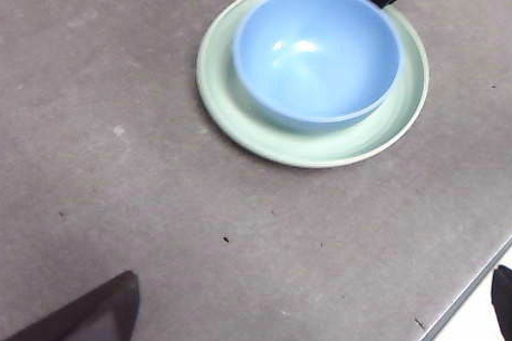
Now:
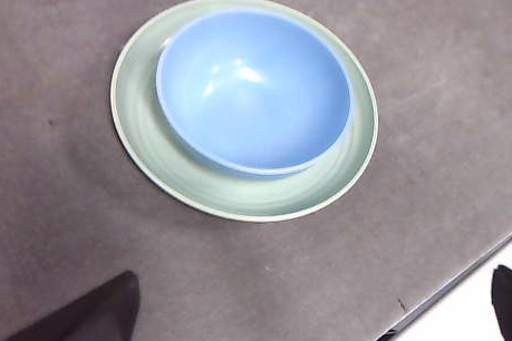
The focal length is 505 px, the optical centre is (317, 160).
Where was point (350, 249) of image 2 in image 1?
[360, 278]
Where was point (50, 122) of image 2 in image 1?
[60, 214]
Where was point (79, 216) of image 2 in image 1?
hidden
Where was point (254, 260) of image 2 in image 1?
[271, 307]
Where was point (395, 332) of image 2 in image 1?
out of view
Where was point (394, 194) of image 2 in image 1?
[393, 217]
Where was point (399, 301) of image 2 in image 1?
[417, 321]
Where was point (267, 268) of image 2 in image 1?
[284, 312]
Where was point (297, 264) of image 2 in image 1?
[312, 303]
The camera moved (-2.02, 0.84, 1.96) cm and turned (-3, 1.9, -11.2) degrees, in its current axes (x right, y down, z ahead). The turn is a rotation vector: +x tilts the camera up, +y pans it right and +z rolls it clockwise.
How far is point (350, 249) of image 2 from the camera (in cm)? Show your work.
In image 1: (360, 278)
Lens distortion: small
With the camera's turn undone = (360, 278) rotated by (3, -1.9, 11.2) degrees = (322, 255)
Parallax in x = 322 - 350 = -28 px
Pixels from centre = 322 - 317 = 5 px
Depth = (focal length · move right - pixels from centre · move ahead) / parallax = (505 · (-2.02) - 5 · 1.96) / (-28) = (-1020.1 - 9.8) / (-28) = -1029.9 / (-28) = 36.8 cm
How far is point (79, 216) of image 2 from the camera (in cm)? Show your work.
In image 1: hidden, so can't triangulate
Estimated depth ≈ 33.5 cm
